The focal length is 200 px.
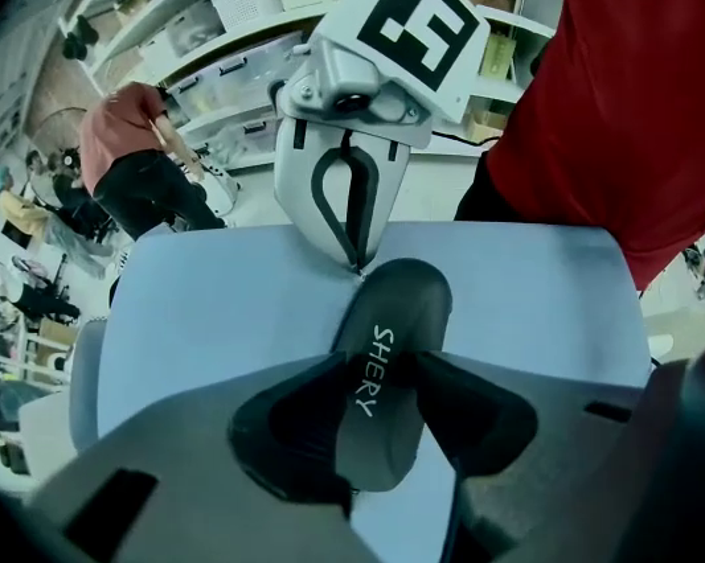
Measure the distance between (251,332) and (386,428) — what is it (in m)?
0.147

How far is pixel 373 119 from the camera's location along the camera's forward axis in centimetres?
9.4

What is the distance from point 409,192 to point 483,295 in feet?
3.984

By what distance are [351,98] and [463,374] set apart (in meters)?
0.124

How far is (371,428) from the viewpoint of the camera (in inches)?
3.86

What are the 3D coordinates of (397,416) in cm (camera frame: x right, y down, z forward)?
(2.4, 8.1, 10.6)

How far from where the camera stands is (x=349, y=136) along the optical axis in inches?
3.97

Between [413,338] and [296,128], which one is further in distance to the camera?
[413,338]

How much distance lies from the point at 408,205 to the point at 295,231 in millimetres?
1115

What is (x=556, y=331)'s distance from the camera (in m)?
0.137

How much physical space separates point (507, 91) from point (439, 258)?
5.389 ft

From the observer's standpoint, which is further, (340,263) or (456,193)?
(456,193)

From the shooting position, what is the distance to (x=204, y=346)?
0.188 metres

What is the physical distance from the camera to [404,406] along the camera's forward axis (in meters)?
0.103

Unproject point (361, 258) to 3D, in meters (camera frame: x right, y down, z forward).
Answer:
(0.007, -0.018, 0.153)

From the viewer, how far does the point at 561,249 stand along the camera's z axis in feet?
0.518

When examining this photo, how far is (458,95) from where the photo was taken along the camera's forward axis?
0.242ft

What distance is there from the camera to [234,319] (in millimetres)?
193

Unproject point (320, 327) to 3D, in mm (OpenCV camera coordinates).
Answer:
(-28, 41, 178)

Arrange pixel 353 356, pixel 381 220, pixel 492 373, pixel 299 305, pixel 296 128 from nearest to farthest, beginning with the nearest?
1. pixel 492 373
2. pixel 296 128
3. pixel 353 356
4. pixel 381 220
5. pixel 299 305

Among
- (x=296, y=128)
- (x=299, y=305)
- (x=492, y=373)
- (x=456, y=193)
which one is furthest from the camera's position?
(x=456, y=193)

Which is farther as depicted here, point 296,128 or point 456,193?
point 456,193

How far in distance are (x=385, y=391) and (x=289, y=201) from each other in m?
0.123
